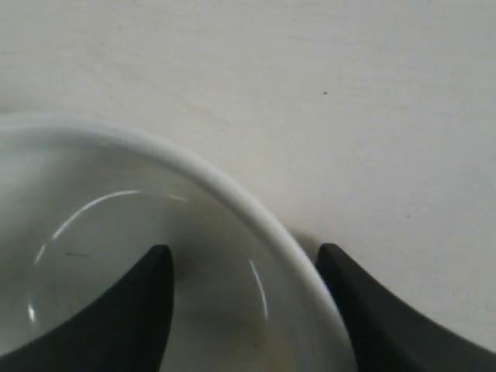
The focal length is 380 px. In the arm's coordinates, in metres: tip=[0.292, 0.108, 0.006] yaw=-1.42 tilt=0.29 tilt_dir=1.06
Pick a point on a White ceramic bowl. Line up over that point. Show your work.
White ceramic bowl: at (95, 193)
Going straight down, the gripper lands at: (248, 266)
Gap right in the picture ≈ -0.049 m
Gap up in the picture ≈ 0.022 m
Picture right, in the arm's axes = (cos(yaw), sin(yaw)) = (cos(-1.42), sin(-1.42)) = (0.150, -0.989)
Picture up, in the arm's axes = (-sin(yaw), cos(yaw)) = (0.989, 0.150)
Move = gap right × picture right + gap up × picture up = -0.049 × (0.150, -0.989) + 0.022 × (0.989, 0.150) = (0.014, 0.052) m
New position = tip + move = (0.292, 0.108) + (0.014, 0.052) = (0.306, 0.160) m
Distance to move = √(0.014² + 0.052²) = 0.054 m
Lined up before the move (within 0.02 m)? 0.054 ≥ 0.02, so no
